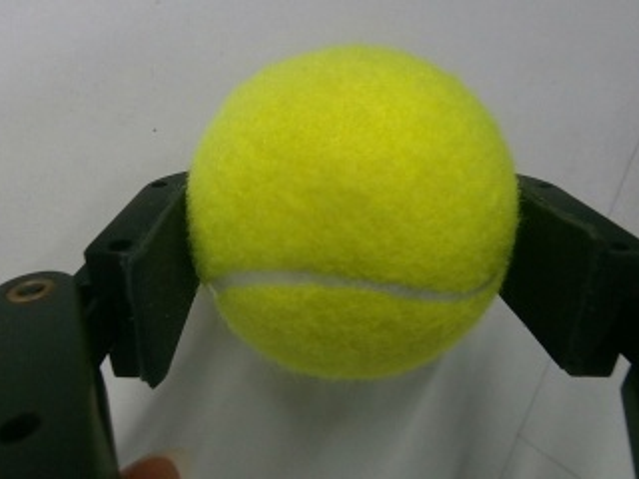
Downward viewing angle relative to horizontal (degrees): 67
